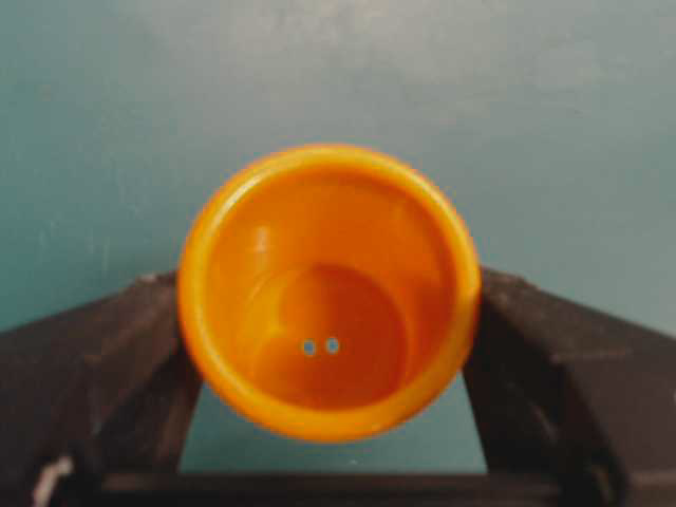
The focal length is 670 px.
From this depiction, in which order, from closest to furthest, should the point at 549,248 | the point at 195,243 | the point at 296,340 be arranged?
the point at 195,243 → the point at 296,340 → the point at 549,248

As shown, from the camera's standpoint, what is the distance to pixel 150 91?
0.267 m

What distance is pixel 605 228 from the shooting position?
244mm

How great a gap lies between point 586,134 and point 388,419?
17.7 centimetres

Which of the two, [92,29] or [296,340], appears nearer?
[296,340]

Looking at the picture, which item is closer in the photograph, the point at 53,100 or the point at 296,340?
the point at 296,340

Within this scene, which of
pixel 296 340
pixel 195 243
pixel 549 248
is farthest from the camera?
pixel 549 248

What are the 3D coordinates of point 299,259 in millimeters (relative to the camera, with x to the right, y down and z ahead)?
(-6, 2, 156)

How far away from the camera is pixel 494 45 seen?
0.874 ft

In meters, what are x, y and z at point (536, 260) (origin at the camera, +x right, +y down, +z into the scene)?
(0.075, 0.004, 0.240)

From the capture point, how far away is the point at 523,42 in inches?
10.49

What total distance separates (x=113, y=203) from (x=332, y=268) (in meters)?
0.126

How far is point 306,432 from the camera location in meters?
0.117

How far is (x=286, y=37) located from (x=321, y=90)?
30 millimetres

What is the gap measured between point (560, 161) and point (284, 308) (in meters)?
0.143

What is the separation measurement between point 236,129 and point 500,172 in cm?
10.1

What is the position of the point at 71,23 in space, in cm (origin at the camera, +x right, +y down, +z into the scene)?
(-10.7, -9.5, 28.1)

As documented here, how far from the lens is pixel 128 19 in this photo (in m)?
0.280

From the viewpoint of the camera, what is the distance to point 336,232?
15.2 centimetres

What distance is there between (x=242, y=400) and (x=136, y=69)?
193mm

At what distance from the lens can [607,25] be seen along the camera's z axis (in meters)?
0.267

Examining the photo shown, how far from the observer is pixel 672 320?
0.236 meters
